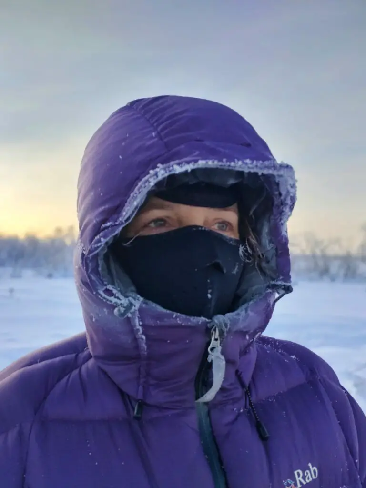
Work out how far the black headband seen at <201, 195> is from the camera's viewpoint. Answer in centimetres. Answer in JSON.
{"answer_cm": 72.3}
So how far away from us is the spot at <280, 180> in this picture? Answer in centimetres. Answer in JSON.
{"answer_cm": 74.8}
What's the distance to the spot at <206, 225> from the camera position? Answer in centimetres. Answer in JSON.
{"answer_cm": 74.2}
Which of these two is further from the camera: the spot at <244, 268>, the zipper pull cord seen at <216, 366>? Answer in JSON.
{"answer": "spot at <244, 268>"}
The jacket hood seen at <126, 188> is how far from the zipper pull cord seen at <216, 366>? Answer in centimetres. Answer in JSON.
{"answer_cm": 19.6}
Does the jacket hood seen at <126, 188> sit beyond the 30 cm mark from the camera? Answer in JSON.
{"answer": true}
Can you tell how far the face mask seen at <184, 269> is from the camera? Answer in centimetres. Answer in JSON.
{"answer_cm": 70.9}
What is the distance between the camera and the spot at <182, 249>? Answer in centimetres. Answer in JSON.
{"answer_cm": 71.4}
